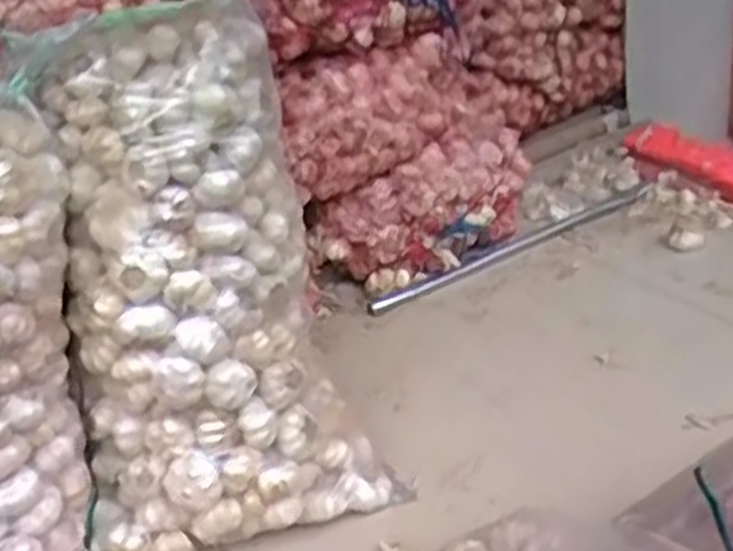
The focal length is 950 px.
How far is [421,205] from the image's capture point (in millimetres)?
1423

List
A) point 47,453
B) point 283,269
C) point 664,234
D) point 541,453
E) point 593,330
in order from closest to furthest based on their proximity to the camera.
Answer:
point 47,453 → point 283,269 → point 541,453 → point 593,330 → point 664,234

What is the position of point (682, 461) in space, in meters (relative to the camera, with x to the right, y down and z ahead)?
(0.384, 0.225, 1.148)

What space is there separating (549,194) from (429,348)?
1.601 feet

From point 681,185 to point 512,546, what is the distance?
2.984ft

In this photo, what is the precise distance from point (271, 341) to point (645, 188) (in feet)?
2.975

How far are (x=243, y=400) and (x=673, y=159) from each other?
3.434 ft

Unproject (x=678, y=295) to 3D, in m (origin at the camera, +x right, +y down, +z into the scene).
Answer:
(0.469, 0.031, 1.412)

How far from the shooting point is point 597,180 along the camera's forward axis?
175.7 centimetres

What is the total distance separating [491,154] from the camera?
1473 mm

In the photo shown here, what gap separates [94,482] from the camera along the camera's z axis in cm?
100.6

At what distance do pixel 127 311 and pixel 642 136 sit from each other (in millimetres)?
1190

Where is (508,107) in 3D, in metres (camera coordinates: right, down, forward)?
(0.266, -0.315, 1.757)

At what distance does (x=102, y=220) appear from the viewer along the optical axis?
0.950 m

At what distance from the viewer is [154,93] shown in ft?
3.052

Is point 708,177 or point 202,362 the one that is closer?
point 202,362

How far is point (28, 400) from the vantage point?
0.894 m

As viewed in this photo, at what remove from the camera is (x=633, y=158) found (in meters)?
1.775

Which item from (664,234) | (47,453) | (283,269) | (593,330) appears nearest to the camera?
(47,453)

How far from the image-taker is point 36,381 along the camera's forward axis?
922 mm

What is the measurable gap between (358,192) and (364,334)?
211mm

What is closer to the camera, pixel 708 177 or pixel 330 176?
pixel 330 176

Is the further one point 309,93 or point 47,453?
point 309,93
